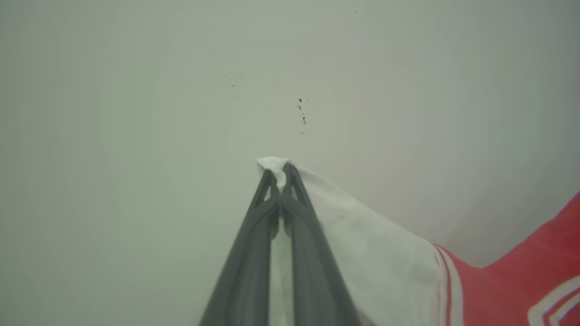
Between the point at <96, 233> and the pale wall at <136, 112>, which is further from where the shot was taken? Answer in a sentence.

Depth comparison of the pale wall at <136, 112> and the point at <96, 233>: the farther is the pale wall at <136, 112>.

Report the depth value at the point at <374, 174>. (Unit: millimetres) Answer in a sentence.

The point at <374, 174> sits 324 mm from the camera.

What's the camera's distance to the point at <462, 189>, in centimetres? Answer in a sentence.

The point at <462, 189> appears at a camera distance of 34.1 cm.

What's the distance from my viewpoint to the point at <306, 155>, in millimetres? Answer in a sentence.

The point at <306, 155> sits 315 mm from the camera.

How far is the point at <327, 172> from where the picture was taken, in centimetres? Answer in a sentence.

Relative to the camera, the point at <327, 172> sits at a depth of 31.4 cm.

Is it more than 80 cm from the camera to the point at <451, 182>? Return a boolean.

false

